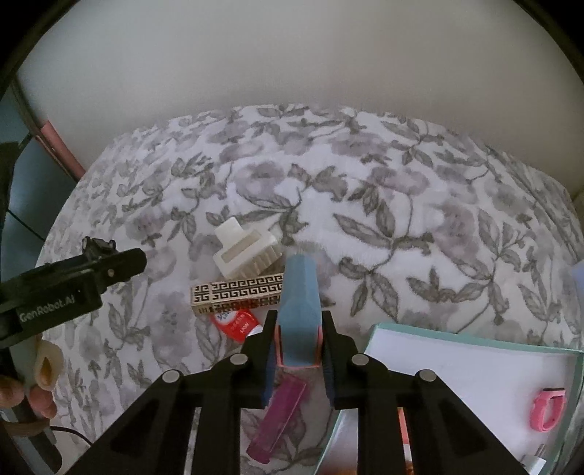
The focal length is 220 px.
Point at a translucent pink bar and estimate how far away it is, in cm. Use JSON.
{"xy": [279, 417], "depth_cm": 13.5}
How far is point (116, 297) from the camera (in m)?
0.213
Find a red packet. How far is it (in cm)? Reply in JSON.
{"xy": [237, 325], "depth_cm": 16.0}
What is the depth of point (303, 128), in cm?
28.3
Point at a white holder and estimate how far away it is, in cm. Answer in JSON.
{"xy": [248, 252], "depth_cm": 17.5}
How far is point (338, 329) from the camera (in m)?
0.166
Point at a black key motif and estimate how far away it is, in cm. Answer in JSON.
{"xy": [237, 294], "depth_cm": 16.0}
